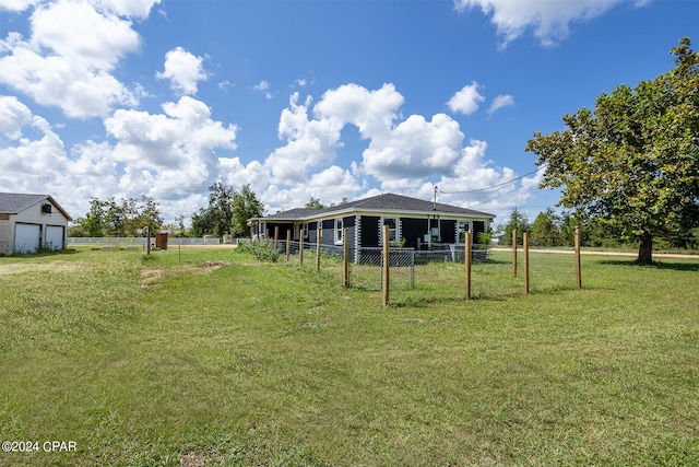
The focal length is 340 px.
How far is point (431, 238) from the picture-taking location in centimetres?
1872

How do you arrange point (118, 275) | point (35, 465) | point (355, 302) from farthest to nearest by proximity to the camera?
point (118, 275) → point (355, 302) → point (35, 465)

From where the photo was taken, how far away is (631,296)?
8.63 m

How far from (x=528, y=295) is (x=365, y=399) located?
268 inches

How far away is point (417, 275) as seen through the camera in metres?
12.3

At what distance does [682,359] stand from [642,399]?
5.64ft

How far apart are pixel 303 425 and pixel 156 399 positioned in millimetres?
1483

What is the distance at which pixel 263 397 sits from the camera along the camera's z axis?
10.9ft

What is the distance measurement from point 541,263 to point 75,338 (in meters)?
20.5

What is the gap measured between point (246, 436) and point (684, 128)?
2178cm

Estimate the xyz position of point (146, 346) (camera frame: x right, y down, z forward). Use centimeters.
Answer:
(-285, 158, 484)

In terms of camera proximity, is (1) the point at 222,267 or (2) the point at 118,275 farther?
(1) the point at 222,267

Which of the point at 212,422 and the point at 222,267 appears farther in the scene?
the point at 222,267

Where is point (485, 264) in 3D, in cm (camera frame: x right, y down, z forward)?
(650, 146, 1650)

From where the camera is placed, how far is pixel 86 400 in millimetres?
3234

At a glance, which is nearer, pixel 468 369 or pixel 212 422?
pixel 212 422

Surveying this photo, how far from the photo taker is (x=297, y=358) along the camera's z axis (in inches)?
175

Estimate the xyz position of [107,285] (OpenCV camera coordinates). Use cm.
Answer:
(-633, 137, 902)

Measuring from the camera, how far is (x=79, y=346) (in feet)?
15.7

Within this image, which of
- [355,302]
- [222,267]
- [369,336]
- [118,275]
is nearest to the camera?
[369,336]

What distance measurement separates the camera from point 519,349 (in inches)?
186

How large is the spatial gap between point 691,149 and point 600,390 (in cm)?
1832

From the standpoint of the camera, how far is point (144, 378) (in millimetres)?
3713
